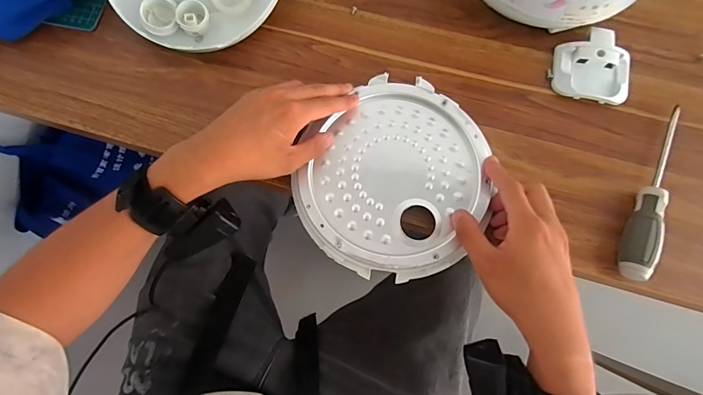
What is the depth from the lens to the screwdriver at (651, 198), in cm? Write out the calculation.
Edge pixels: (675, 107), (631, 280)
True size across the line of sight: about 17.1 cm
Size in pixels = sqrt((675 - 631)^2 + (280 - 107)^2) = 179 px
Focal length: about 380 px
Distance from the camera = focal length * true size / size in pixels = 380 * 17.1 / 179 = 36.3 cm
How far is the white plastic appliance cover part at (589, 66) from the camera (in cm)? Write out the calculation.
Edge pixels: (548, 70), (630, 70)
True size across the line of sight: about 8.7 cm
Size in pixels = 630 - 548 = 82 px
Distance from the camera = focal length * true size / size in pixels = 380 * 8.7 / 82 = 40.3 cm
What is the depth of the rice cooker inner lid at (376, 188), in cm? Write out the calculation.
Edge pixels: (395, 82), (395, 283)
True size across the line of sight: about 19.7 cm
Size in pixels = 283 - 82 = 201 px
Distance from the camera = focal length * true size / size in pixels = 380 * 19.7 / 201 = 37.2 cm
